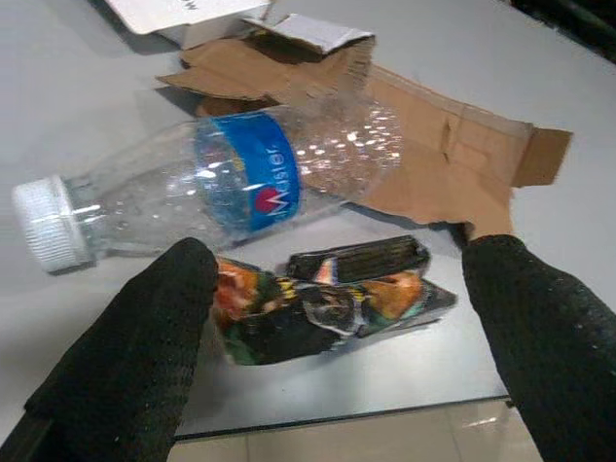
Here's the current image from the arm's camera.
The depth offset of the surface at (186, 179) relative to the surface at (507, 252) is 6 centimetres.
The depth offset of the surface at (347, 206) relative to the snack wrapper seen at (326, 303) is 9 centimetres.
The depth offset of the surface at (90, 176) relative to the surface at (534, 298) is 7 centimetres.
From the viewpoint of this photo, the plastic bottle seen at (220, 187) is 15 centimetres away.
The straight-line distance between the plastic bottle seen at (220, 187) and the surface at (98, 200) is 4 centimetres.
The surface at (357, 335) sits 14 centimetres from the camera.
